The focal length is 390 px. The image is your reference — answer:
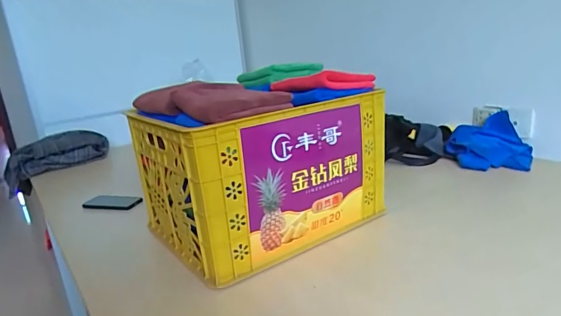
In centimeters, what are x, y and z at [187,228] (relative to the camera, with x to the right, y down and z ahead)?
(-17.7, 13.3, 74.3)

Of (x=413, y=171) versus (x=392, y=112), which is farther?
(x=392, y=112)

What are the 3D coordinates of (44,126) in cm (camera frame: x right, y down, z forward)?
(-111.4, -14.8, 184.0)

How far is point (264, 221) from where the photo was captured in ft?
2.350

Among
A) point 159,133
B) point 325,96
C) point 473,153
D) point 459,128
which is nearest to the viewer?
point 159,133

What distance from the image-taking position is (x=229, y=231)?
0.679m

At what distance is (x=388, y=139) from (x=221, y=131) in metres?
0.920

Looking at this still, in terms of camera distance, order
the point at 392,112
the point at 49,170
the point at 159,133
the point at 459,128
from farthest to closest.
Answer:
the point at 49,170, the point at 392,112, the point at 459,128, the point at 159,133

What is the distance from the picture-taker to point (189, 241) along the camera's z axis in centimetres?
76.0

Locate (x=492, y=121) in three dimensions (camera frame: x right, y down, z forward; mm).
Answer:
(728, -126, 1339)

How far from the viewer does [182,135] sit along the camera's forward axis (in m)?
0.631

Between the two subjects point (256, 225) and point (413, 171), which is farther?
point (413, 171)

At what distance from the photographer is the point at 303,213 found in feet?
2.501

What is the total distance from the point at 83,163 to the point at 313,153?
1471 mm

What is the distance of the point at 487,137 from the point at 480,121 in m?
0.141

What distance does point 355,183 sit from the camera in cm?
85.3

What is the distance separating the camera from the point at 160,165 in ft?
2.564

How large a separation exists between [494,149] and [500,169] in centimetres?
7.4

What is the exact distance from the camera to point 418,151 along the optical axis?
1.416 metres

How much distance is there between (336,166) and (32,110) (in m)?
1.783

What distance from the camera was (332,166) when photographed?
0.787 meters

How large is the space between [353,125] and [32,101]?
176.9cm
